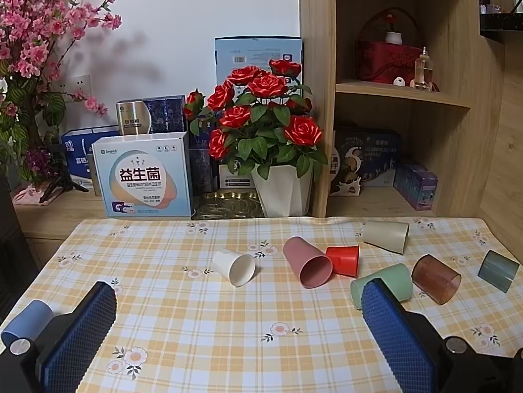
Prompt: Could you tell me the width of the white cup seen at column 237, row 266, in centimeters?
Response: Around 6 centimeters

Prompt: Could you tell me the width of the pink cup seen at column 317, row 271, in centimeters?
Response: Around 6 centimeters

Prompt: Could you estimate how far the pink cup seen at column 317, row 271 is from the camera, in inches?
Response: Around 23 inches

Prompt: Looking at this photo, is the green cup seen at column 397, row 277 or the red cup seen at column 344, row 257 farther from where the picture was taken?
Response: The red cup

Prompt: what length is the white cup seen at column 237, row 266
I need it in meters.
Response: Around 0.08 meters

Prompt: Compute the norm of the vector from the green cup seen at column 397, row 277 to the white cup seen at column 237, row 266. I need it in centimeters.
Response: Around 30 centimeters

